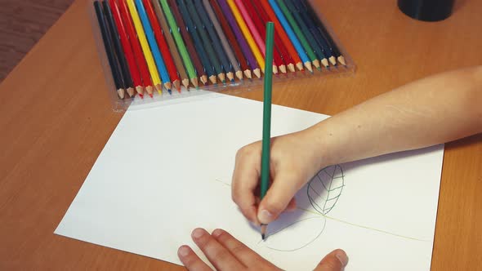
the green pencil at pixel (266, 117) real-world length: 168 millimeters
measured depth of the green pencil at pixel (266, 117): 499 millimeters
